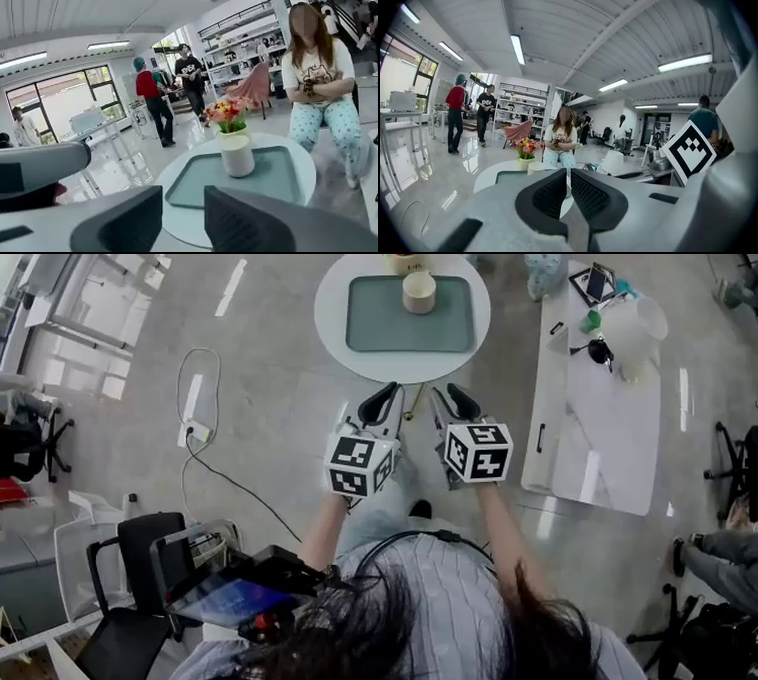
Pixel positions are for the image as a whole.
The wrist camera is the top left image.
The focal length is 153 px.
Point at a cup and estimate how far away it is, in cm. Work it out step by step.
Pixel: (238, 156)
Opposite edges: (221, 160), (251, 153)
Apparent span = √((251 − 221)² + (160 − 153)²) = 31 px
Actual span ≈ 7.9 cm
Depth = focal length × actual span ÷ apparent span = 153 × 7.9 ÷ 31 = 39.0 cm
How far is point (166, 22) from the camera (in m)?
4.301
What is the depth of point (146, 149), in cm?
286.8
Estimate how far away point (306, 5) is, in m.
0.643
